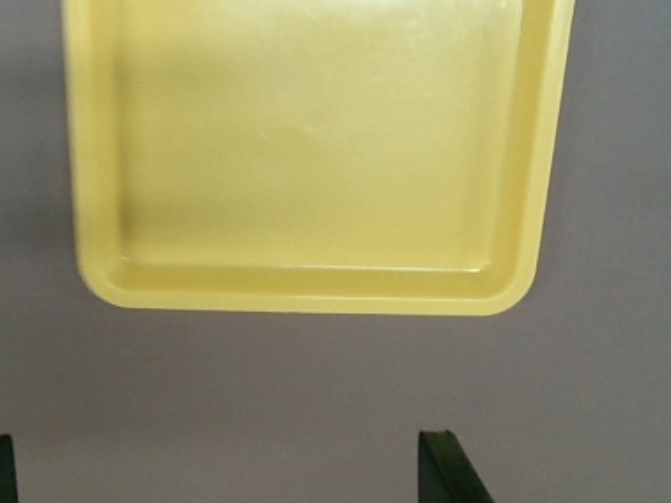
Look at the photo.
Operator: How far away does the point at x=514, y=291 sit from the point where this was shot?
Options: 30.8 cm | 52.0 cm
Robot: 52.0 cm
Operator: Is the point at x=493, y=270 at less than 70 cm from the camera?
Options: No | Yes
Robot: Yes
Operator: Quick one: depth of the point at x=98, y=305?
Options: 52.2 cm | 31.2 cm
Robot: 52.2 cm
Operator: From this vantage point, how far off is the point at x=316, y=209?
Options: 51.1 cm | 29.2 cm
Robot: 51.1 cm
Operator: How far is the point at x=597, y=333 from me, looking through this camera?
Options: 119.2 cm | 251.1 cm | 56.6 cm | 529.2 cm
Robot: 56.6 cm
